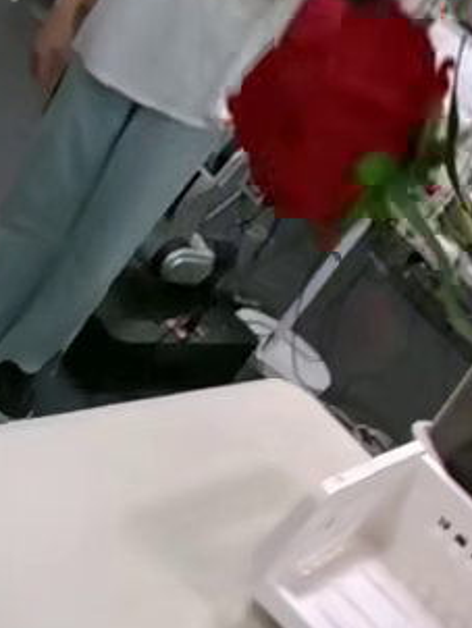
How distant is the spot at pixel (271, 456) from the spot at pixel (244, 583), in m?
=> ~0.22 m
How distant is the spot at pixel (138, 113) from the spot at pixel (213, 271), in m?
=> ~0.96 m
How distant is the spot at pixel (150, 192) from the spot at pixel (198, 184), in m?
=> ~0.60 m
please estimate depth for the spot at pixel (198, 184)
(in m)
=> ~2.33 m
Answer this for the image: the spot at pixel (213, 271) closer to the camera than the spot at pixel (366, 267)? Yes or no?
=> Yes
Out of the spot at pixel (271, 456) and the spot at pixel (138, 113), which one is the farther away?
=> The spot at pixel (138, 113)
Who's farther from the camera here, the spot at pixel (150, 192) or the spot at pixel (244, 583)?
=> The spot at pixel (150, 192)
